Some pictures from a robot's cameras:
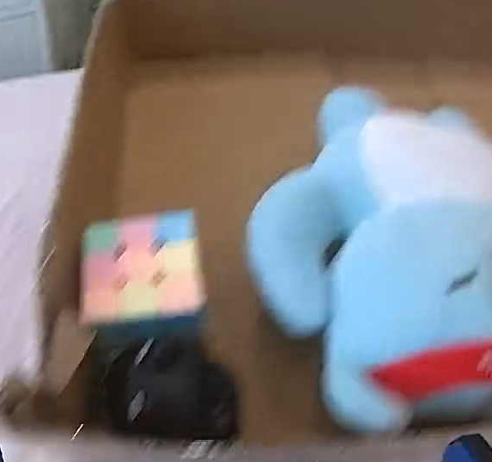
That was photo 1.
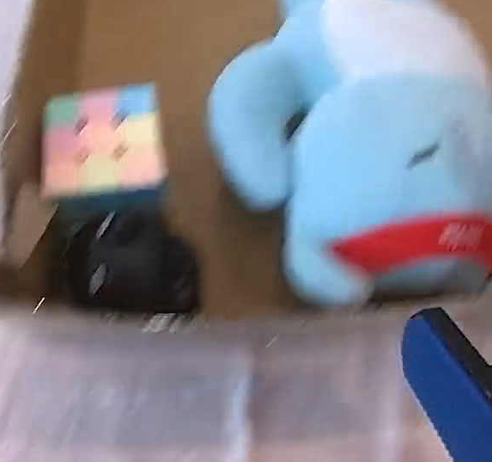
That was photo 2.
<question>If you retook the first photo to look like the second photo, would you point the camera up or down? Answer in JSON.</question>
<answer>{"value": "down"}</answer>
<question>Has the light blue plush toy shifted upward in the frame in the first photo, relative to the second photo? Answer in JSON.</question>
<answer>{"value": "no"}</answer>
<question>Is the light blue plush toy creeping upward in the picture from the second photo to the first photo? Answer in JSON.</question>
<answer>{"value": "no"}</answer>
